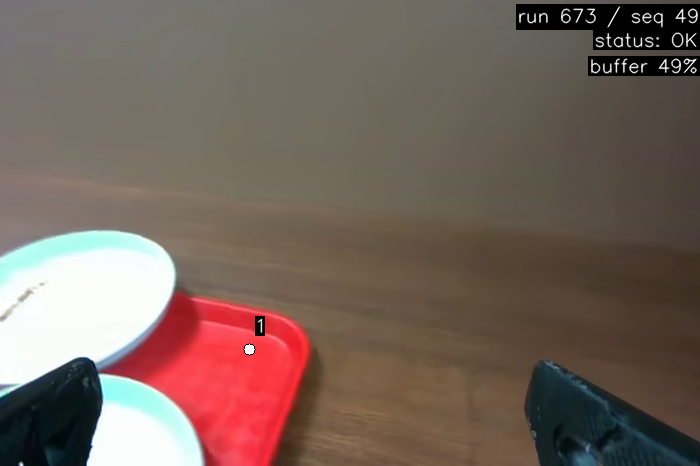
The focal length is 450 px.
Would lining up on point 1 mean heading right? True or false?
False

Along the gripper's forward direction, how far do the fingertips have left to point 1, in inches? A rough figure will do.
8

